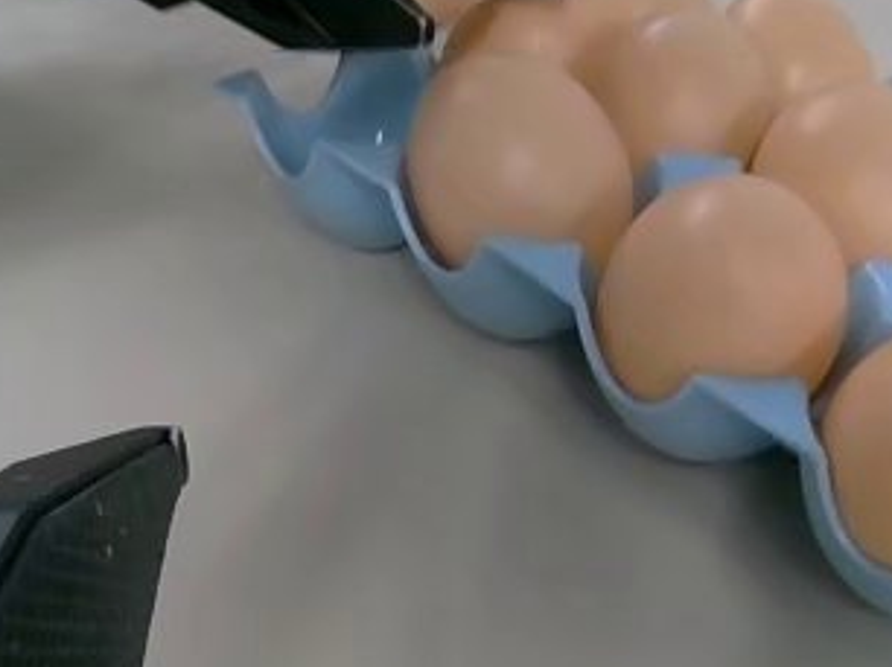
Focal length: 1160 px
Question: Can you tell how far the egg located at column 724, row 281 is from the camera? Answer in inches. Roughly is fine.
Answer: 7

